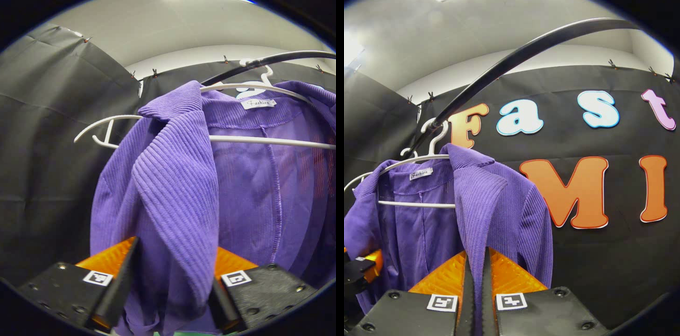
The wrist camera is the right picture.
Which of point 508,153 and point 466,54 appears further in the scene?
point 466,54

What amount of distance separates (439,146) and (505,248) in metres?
0.85

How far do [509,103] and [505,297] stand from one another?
926mm

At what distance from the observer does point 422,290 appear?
57 mm

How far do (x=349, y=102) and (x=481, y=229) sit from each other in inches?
41.32

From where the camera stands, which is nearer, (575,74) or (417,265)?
(417,265)

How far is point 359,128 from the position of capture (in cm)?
59.6

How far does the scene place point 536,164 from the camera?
2.353ft

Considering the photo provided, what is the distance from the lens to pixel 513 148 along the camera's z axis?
0.77 m

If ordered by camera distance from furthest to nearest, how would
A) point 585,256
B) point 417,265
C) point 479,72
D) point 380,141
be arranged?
point 479,72 → point 380,141 → point 585,256 → point 417,265

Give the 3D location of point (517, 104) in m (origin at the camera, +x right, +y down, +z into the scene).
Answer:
(0.045, -0.383, 0.836)

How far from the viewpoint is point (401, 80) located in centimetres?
156.6

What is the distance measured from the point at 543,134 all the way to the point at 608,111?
367mm

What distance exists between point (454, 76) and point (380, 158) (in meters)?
1.21

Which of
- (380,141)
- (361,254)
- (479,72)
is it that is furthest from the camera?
(479,72)

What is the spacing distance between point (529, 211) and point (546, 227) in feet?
0.17

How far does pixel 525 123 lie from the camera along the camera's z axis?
79.3 centimetres

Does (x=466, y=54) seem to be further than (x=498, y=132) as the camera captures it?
Yes

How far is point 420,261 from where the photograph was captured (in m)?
0.26

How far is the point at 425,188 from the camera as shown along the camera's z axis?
289mm

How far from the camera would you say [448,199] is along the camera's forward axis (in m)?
0.28

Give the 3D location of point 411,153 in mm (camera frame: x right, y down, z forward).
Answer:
(-308, -55, 448)

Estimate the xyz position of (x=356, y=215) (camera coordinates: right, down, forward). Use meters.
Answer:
(-0.275, 0.097, 0.190)
